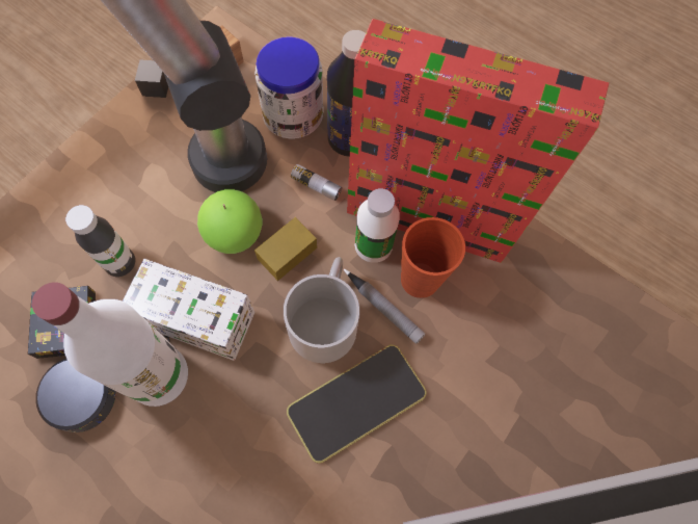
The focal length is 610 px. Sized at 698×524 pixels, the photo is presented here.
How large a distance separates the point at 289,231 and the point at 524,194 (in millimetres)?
291

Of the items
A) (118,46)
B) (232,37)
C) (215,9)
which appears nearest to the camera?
(232,37)

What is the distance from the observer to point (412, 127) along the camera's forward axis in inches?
23.34

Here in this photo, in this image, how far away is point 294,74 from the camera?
758 millimetres

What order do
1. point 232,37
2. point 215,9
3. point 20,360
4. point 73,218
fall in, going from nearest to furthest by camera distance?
point 73,218, point 20,360, point 232,37, point 215,9

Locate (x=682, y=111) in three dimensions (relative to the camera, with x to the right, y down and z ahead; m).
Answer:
(1.051, -0.473, 1.971)

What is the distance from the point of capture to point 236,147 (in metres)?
0.766

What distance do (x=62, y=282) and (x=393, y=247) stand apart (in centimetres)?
43.5

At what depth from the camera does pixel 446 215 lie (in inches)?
28.78

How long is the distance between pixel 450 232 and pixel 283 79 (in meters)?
0.283

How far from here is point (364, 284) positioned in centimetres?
76.3

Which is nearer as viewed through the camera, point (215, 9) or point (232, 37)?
point (232, 37)

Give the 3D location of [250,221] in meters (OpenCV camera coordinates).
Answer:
(-0.121, -0.049, 0.741)

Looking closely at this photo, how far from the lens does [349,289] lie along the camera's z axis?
69.1 centimetres

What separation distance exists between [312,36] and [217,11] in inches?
46.26

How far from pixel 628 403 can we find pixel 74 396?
65.1cm

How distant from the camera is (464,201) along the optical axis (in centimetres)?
68.6

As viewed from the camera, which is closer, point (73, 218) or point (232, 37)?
point (73, 218)

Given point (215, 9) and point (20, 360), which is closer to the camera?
point (20, 360)

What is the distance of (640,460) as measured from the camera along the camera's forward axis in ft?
2.341

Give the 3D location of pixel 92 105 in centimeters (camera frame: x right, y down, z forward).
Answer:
(-83.5, -51.1, 193.2)

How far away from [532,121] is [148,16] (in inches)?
13.74

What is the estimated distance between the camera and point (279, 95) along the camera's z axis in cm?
76.6
